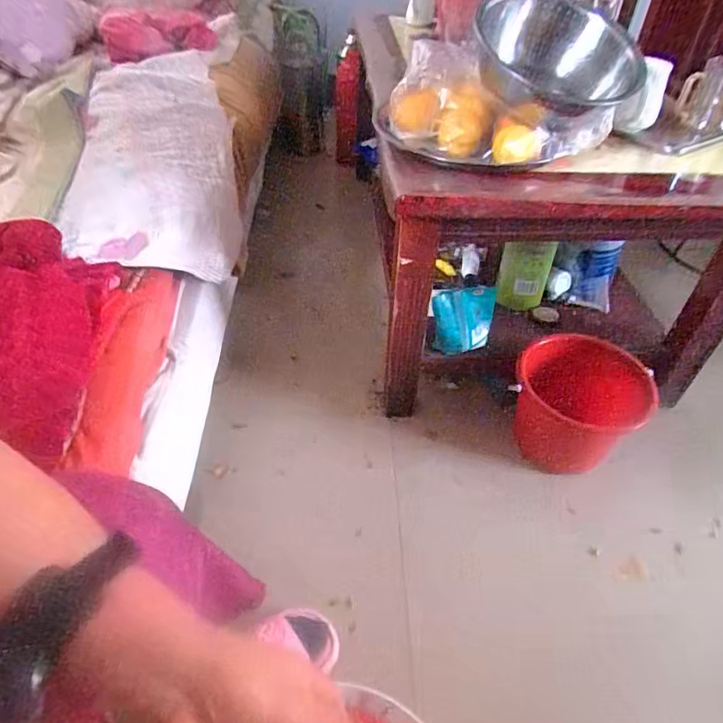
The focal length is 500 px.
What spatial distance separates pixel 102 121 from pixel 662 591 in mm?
1276

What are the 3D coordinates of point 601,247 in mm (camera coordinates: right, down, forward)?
(492, -233, 1024)

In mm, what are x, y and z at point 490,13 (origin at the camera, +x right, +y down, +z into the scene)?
(186, -501, 720)

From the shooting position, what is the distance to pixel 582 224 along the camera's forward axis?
0.690 metres

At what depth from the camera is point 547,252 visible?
98.2 centimetres

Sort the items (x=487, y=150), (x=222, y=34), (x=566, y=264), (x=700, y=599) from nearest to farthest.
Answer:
(x=487, y=150) → (x=700, y=599) → (x=566, y=264) → (x=222, y=34)

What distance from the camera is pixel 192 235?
81.1cm

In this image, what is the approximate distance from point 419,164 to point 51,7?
1.134 m

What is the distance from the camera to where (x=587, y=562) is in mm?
764

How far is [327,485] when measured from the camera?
2.923ft

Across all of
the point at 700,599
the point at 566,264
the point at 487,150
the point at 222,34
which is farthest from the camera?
the point at 222,34

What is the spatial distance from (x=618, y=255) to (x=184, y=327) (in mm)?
866

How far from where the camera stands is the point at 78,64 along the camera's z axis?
3.659 ft

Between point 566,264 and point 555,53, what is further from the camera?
point 566,264

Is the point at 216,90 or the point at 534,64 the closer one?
the point at 534,64

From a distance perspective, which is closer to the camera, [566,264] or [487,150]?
[487,150]

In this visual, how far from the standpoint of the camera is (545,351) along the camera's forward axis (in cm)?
93.2

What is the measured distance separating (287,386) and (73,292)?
510mm

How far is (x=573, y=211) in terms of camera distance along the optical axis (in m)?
0.664

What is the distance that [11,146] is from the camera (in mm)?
986

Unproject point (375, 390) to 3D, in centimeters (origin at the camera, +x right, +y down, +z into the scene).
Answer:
(2.8, 5.9, 104.1)

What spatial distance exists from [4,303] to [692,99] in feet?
3.603

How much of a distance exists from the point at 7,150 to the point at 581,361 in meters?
1.182
